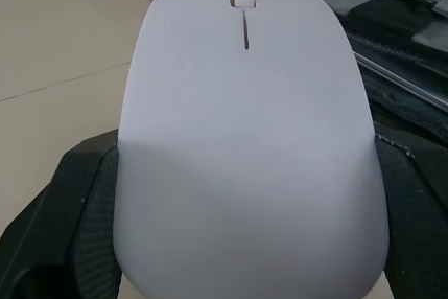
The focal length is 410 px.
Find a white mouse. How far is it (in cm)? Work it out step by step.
Position in the image: (250, 210)
Edge pixels: (118, 147), (377, 160)
Size in the image = sqrt((377 - 118)**2 + (160 - 147)**2) = 259 px
Physical size ~ 5.2 cm
Distance = focal length * physical size / size in the image = 410 * 5.2 / 259 = 8.2 cm
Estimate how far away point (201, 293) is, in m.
0.073
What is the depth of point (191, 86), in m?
0.088
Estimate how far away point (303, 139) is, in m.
0.080
